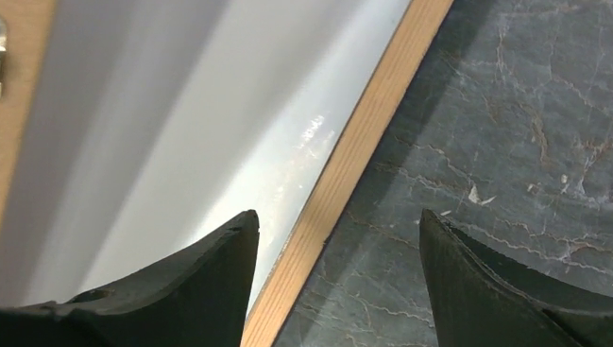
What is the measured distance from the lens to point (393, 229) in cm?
20.3

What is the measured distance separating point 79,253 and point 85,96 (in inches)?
3.61

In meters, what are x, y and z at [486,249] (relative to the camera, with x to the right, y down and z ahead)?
(0.045, 0.019, 0.098)

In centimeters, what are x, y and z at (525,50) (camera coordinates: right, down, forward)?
(10.5, -5.9, 18.7)

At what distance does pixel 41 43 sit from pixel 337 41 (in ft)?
0.42

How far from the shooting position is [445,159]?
196 millimetres

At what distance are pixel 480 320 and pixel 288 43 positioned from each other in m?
0.17

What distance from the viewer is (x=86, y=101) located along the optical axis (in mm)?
248

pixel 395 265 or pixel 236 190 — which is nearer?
pixel 395 265

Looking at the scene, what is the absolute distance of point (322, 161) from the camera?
0.21 m

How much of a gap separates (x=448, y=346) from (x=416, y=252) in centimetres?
9.5

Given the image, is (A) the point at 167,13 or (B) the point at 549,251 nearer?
(B) the point at 549,251

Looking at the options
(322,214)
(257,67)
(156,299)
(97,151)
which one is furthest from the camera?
(97,151)

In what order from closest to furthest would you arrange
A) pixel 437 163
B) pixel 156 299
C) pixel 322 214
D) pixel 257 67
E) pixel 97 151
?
pixel 156 299 → pixel 322 214 → pixel 437 163 → pixel 257 67 → pixel 97 151

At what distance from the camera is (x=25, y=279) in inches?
10.20

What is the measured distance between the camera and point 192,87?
0.23 metres

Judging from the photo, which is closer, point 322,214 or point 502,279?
point 502,279

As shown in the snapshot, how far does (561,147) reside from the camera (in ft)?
0.60

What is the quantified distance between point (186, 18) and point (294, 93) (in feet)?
0.25

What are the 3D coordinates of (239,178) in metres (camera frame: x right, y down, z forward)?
(-0.036, 0.003, 0.224)

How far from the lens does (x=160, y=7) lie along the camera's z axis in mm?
236

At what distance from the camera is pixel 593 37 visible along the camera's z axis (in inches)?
7.04

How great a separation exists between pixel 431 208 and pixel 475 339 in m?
0.12
